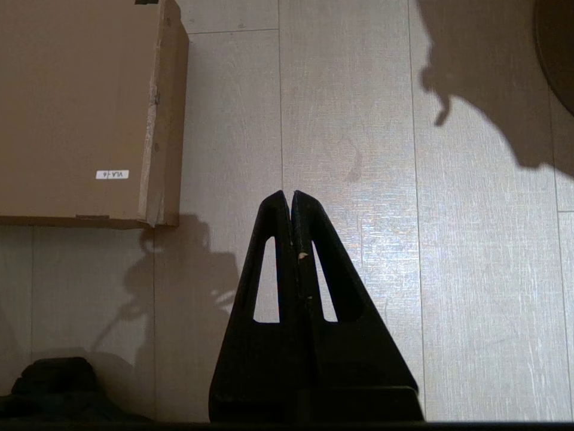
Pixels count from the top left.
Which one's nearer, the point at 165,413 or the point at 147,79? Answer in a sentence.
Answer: Measured from the camera, the closer of the point at 165,413 and the point at 147,79 is the point at 147,79.
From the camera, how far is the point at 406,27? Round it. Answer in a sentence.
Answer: From the viewpoint of this photo, the point at 406,27 is 61 cm away.
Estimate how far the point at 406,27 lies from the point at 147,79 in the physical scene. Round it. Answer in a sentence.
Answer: The Euclidean distance from the point at 147,79 to the point at 406,27 measures 41 cm.
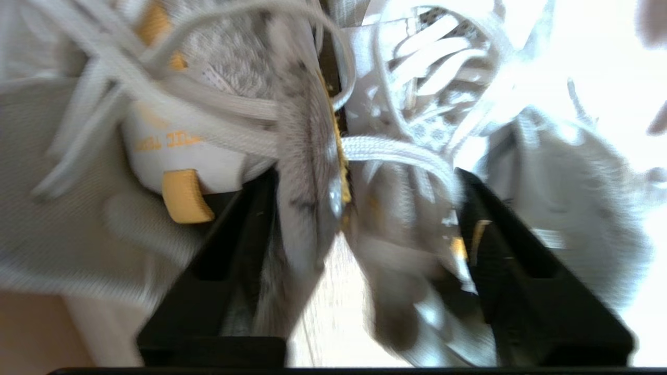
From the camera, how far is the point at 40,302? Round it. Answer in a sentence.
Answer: From the viewpoint of this photo, the point at 40,302 is 23 cm away.
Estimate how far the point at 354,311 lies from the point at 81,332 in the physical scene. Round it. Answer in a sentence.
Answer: The Euclidean distance from the point at 81,332 to the point at 354,311 measures 21 cm.
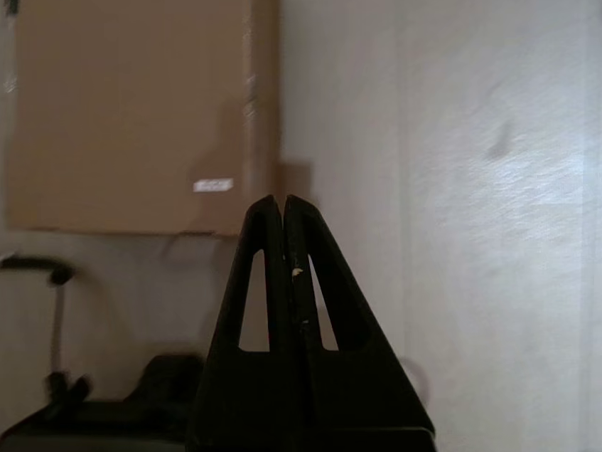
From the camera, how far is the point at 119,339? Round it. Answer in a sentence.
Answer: From the viewpoint of this photo, the point at 119,339 is 74 cm away.
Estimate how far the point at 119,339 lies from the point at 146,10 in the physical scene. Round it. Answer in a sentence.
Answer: The Euclidean distance from the point at 146,10 to the point at 119,339 measures 51 cm.
